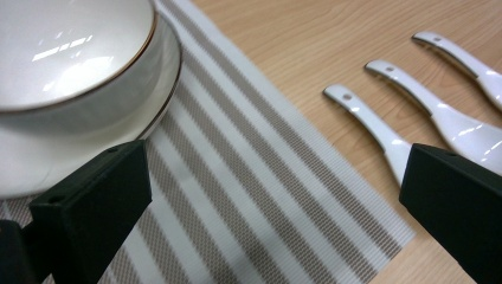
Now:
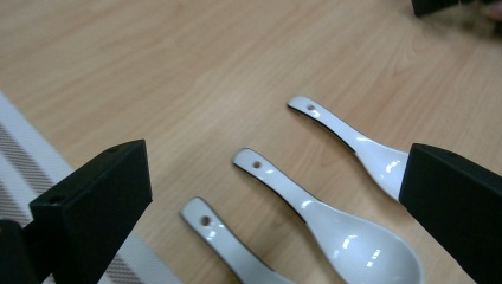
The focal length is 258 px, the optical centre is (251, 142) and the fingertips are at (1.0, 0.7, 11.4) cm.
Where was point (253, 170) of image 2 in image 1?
[388, 73]
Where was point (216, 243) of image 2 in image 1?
[359, 113]
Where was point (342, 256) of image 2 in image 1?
[458, 141]
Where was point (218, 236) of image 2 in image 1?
[360, 108]
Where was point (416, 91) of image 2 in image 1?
out of view
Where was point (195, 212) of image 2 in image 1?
[338, 91]
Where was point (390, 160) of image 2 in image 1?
out of view
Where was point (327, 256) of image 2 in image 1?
[447, 140]
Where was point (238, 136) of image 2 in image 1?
[368, 52]
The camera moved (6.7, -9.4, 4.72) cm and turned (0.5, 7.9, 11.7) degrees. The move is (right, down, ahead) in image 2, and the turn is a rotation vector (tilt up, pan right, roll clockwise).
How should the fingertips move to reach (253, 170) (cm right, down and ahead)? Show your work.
Same point in image 1: (388, 73)
Lens distortion: small
Corrected for the turn = (388, 73) rotated by (-0.5, -7.9, -11.7) degrees = (330, 58)
Disparity in y = 58 - 170 = -112 px
Pixels from centre = 58 - 142 = -84 px
Depth = (focal length × move down - pixels from centre × move ahead) / disparity = (258 × (-9.4) - (-84) × 4.72) / (-112) = (-2425.2 - (-396.48)) / (-112) = -2028.72 / (-112) = 18.1 cm
Right of the camera = (x - centre x) × depth / focal length = (253 - 251) × 18.1 / 258 = 0.1 cm
Down from the camera = (y - centre y) × depth / focal length = (170 - 142) × 18.1 / 258 = 2.0 cm
From the fingertips = (right, down, depth) - fingertips = (0.1, 2.0, 18.1) - (1.0, 0.7, 11.4) = (-0.9, 1.3, 6.7) cm
Would the fingertips close on that exact spot? no
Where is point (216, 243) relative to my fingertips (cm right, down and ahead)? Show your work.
Same point in image 1: (359, 113)
Lens distortion: small
Corrected for the turn = (359, 113) rotated by (-0.5, -7.9, -11.7) degrees = (312, 100)
Disparity in y = 100 - 243 = -143 px
Pixels from centre = 100 - 142 = -42 px
Depth = (focal length × move down - pixels from centre × move ahead) / disparity = (258 × (-9.4) - (-42) × 4.72) / (-143) = (-2425.2 - (-198.24)) / (-143) = -2226.96 / (-143) = 15.6 cm
Right of the camera = (x - centre x) × depth / focal length = (216 - 251) × 15.6 / 258 = -2.1 cm
Down from the camera = (y - centre y) × depth / focal length = (243 - 142) × 15.6 / 258 = 6.1 cm
From the fingertips = (right, down, depth) - fingertips = (-2.1, 6.1, 15.6) - (1.0, 0.7, 11.4) = (-3.1, 5.4, 4.2) cm
Would the fingertips close on that exact spot? no
